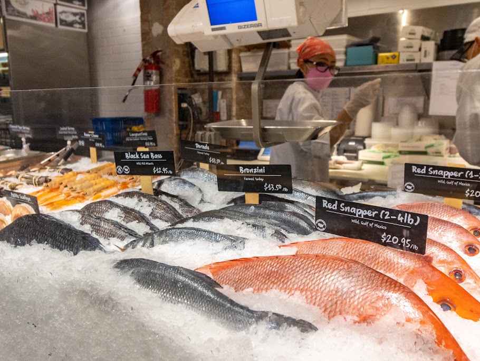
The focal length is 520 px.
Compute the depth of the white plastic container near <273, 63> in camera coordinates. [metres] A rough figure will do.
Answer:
That's 3.64 metres.
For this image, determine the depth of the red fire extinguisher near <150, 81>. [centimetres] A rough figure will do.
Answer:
The depth is 387 centimetres.
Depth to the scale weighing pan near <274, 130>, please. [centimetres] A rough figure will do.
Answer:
About 163 centimetres.
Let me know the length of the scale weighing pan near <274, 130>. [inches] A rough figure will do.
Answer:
17 inches, roughly.
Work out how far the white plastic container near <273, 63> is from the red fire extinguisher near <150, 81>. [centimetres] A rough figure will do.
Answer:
Just about 95 centimetres.
